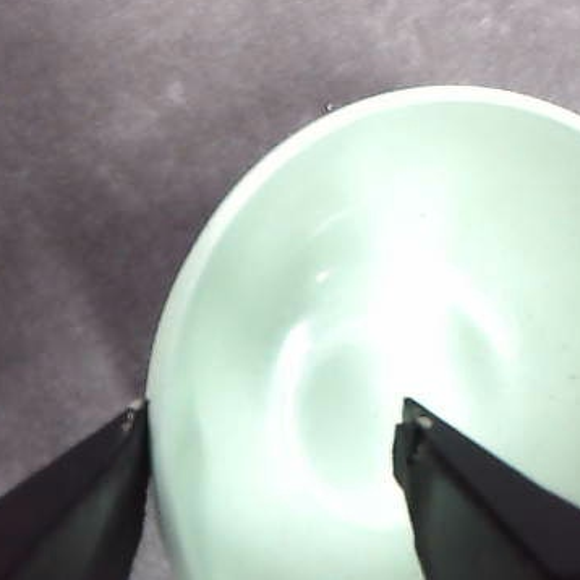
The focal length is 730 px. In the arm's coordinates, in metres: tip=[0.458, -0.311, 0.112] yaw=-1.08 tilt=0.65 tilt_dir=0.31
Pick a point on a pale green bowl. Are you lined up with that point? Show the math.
Pale green bowl: at (464, 250)
Going straight down, the gripper lands at: (246, 442)
Offset right in the picture ≈ 0.062 m
Offset up in the picture ≈ 0.053 m
Picture right, in the arm's axes = (cos(yaw), sin(yaw)) = (cos(-1.08), sin(-1.08)) = (0.471, -0.882)
Picture up, in the arm's axes = (-sin(yaw), cos(yaw)) = (0.882, 0.471)
Move = offset right · picture right + offset up · picture up = 0.062 · (0.471, -0.882) + 0.053 · (0.882, 0.471) = (0.076, -0.030) m
Target = tip + move = (0.458, -0.311) + (0.076, -0.030) = (0.534, -0.341) m
Distance to move = √(0.076² + (-0.030)²) = 0.082 m
Lined up (within 0.02 m)? 0.082 ≥ 0.02, so no
